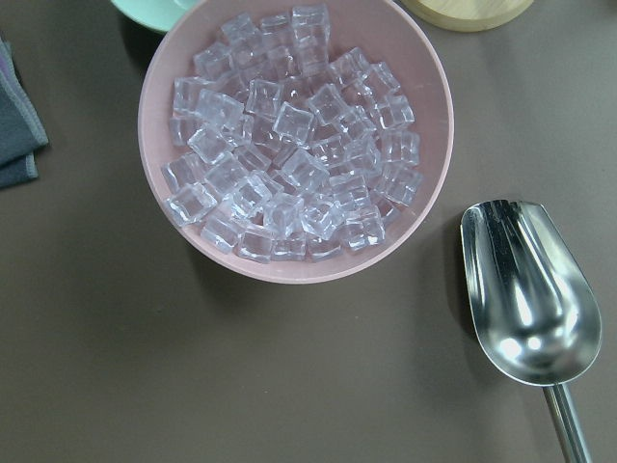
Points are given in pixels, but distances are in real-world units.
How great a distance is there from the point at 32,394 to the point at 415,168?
363mm

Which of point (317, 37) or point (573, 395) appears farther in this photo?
point (573, 395)

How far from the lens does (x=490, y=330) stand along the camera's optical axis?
34.7 cm

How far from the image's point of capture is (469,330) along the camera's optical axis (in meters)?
0.382

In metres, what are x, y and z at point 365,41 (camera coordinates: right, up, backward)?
(0.041, 0.137, -0.325)

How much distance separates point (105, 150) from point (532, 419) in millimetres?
430

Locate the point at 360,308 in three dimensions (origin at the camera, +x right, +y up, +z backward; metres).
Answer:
(0.043, -0.067, -0.380)

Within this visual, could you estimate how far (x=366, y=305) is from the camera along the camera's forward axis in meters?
0.380

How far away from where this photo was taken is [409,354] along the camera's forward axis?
38.1 cm

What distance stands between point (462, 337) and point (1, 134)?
418mm

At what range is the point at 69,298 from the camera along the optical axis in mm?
374

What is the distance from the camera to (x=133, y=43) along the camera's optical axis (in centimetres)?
37.6

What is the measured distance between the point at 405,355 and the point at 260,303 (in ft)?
0.430

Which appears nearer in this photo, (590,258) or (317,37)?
(317,37)

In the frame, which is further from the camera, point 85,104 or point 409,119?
point 85,104

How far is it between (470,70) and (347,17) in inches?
5.22

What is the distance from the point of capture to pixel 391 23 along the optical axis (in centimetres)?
29.3

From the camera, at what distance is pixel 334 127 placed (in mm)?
339

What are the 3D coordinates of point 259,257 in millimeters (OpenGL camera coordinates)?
(-35, -19, -310)

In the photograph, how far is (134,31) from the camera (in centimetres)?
37.6

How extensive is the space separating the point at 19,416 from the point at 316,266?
289 mm
